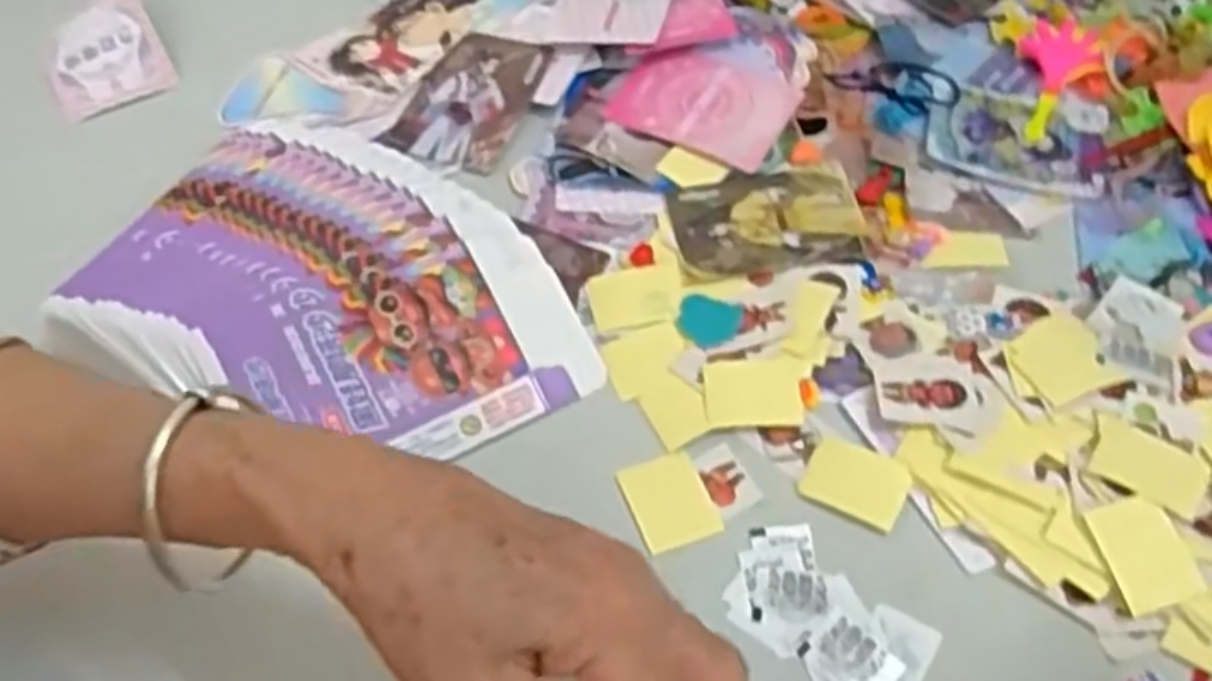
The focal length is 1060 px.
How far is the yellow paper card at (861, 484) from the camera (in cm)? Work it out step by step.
Edges: (809, 460), (904, 504)
Actual size ≈ 4.2 cm
Size in the image = √((904 - 809)² + (504 - 460)²) = 105 px
Distance from the camera = focal length · actual size / size in the image = 1060 · 4.2 / 105 = 42.4 cm
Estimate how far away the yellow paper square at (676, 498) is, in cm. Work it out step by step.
Edges: (651, 459), (689, 544)
Actual size ≈ 3.7 cm
Size in the image = √((689 - 651)² + (544 - 459)²) = 93 px
Distance from the camera = focal length · actual size / size in the image = 1060 · 3.7 / 93 = 42.2 cm
